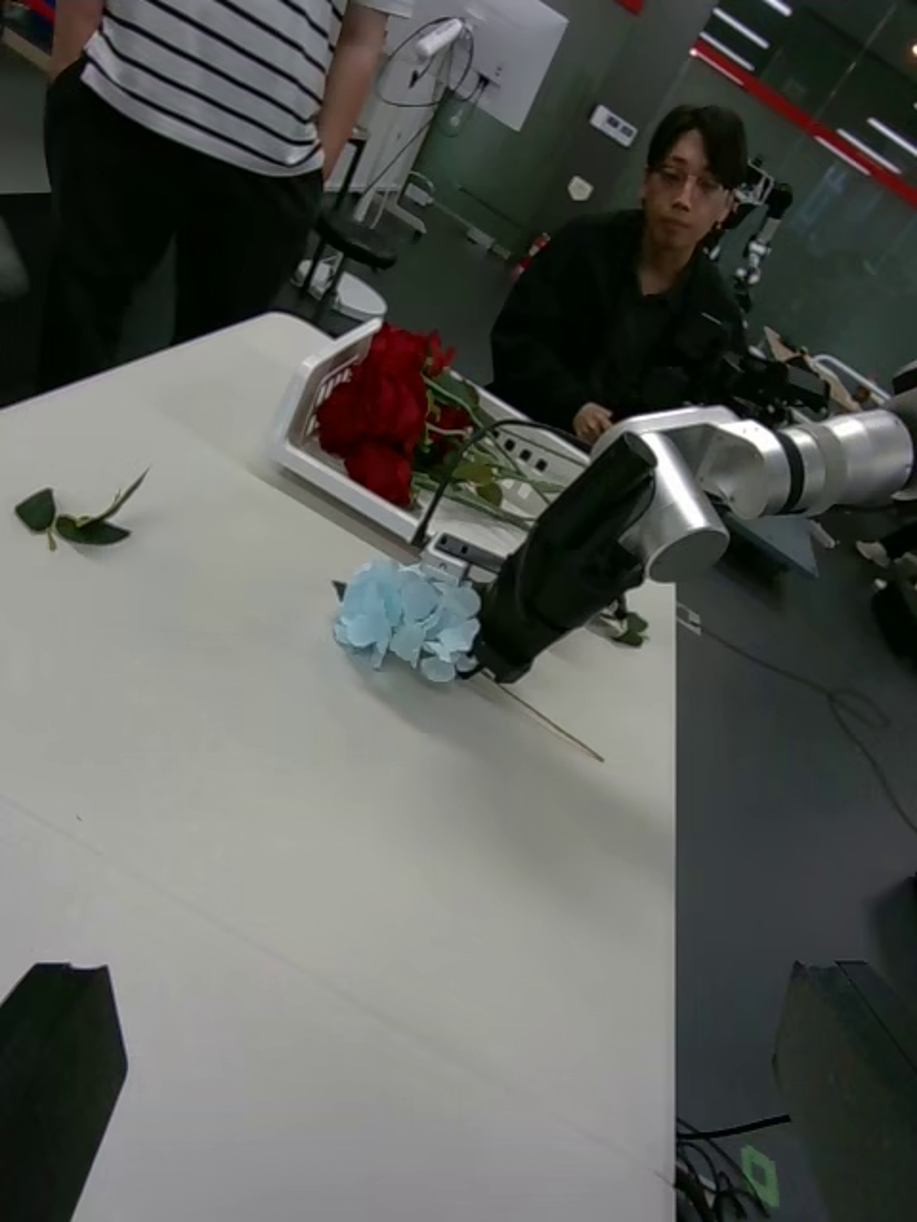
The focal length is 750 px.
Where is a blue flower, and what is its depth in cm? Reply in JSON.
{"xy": [438, 625], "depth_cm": 64.6}
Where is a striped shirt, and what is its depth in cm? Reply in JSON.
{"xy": [258, 86], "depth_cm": 109.3}
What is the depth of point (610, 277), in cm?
143.0
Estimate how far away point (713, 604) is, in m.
3.11
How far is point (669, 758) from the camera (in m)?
0.78
